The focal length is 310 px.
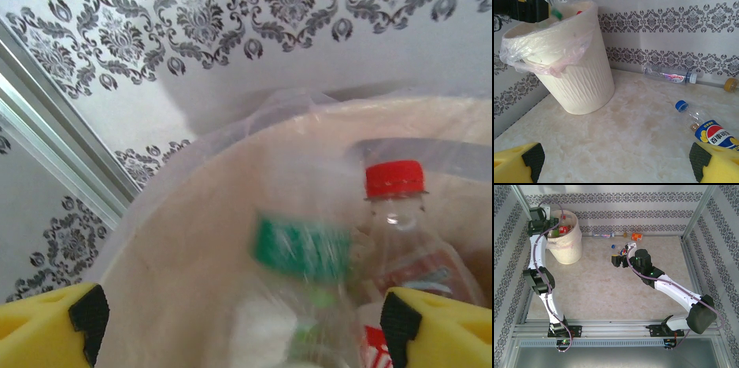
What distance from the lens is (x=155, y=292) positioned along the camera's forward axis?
162 millimetres

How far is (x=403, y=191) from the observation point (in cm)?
16.9

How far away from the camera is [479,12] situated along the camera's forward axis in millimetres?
192

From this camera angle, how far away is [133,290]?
0.15 m

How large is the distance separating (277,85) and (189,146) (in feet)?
0.32

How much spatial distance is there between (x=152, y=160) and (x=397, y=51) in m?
0.23

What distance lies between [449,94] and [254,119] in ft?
0.33

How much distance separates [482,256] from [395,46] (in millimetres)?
154

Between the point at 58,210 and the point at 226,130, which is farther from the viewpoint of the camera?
the point at 58,210

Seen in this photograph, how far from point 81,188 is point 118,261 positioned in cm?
19.2

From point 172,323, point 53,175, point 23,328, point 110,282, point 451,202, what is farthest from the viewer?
point 53,175

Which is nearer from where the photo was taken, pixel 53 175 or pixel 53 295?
pixel 53 295

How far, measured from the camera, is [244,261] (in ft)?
0.71

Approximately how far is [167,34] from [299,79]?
0.10 metres

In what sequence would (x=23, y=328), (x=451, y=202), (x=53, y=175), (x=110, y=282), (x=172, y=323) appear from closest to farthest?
(x=23, y=328)
(x=110, y=282)
(x=172, y=323)
(x=451, y=202)
(x=53, y=175)

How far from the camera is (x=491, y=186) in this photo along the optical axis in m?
0.18

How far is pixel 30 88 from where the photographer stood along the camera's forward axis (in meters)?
0.23

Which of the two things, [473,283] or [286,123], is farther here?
[473,283]

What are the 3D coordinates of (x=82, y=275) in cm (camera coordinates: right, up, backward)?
(-16.3, -9.2, -30.3)

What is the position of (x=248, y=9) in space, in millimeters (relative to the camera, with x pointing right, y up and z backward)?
(1, 112, -199)

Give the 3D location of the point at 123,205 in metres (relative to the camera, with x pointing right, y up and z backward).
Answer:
(-0.134, -0.024, -0.335)

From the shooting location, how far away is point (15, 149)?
24.7 cm

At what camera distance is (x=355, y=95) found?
242 millimetres
